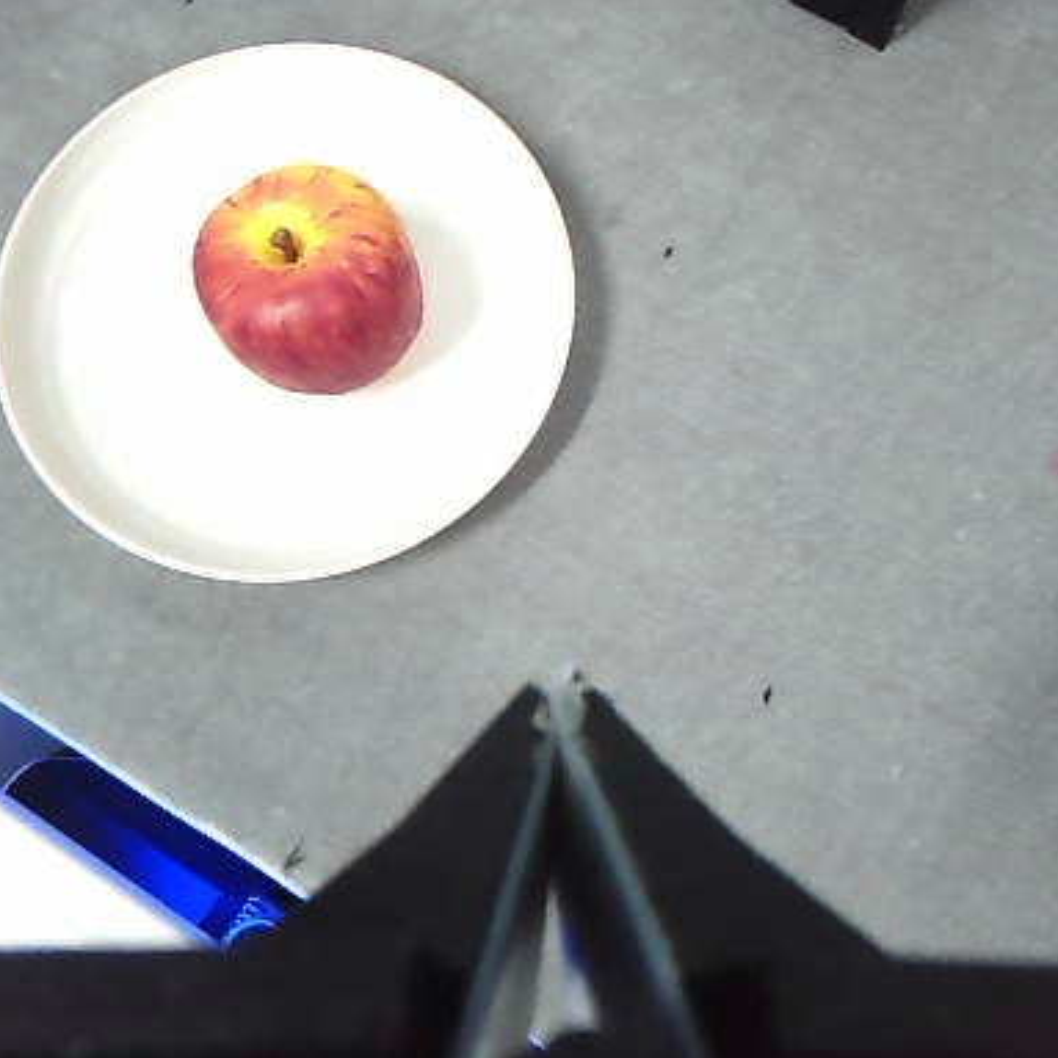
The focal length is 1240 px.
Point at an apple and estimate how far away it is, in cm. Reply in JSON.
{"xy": [308, 280], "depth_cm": 38.7}
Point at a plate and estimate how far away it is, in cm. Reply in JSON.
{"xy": [214, 473], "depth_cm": 43.5}
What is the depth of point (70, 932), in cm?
39.5
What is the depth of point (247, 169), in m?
0.472
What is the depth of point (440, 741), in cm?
41.3
